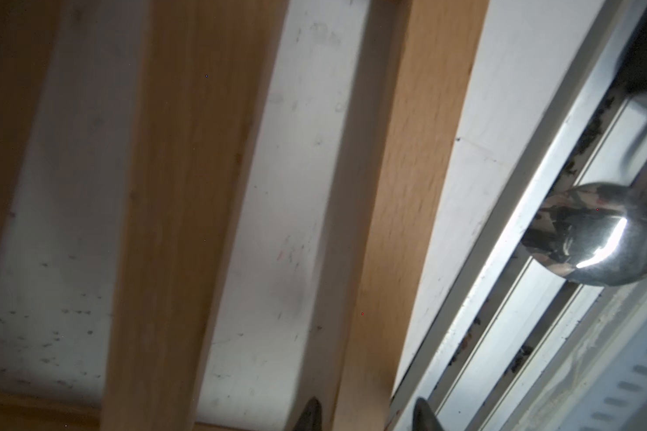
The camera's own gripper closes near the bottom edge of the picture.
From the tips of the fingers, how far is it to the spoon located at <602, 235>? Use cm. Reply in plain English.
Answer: The spoon located at <602, 235> sits 10.4 cm from the gripper's fingertips.
